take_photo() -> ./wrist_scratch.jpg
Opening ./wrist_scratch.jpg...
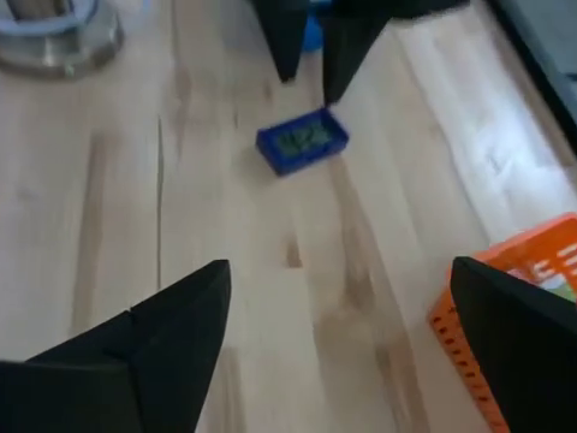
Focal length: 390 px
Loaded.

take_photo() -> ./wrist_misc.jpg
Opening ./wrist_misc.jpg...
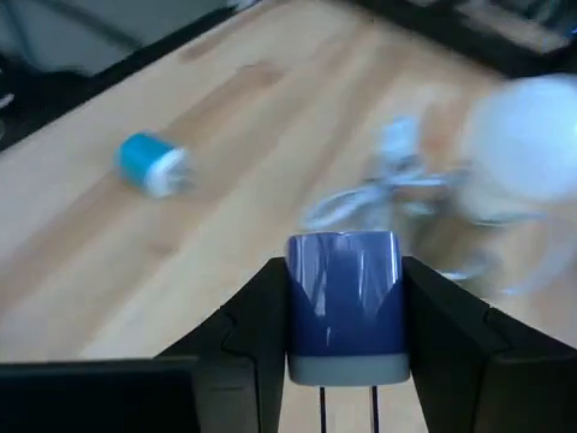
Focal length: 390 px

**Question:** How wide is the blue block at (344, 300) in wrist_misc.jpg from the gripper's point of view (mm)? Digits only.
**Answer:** 25

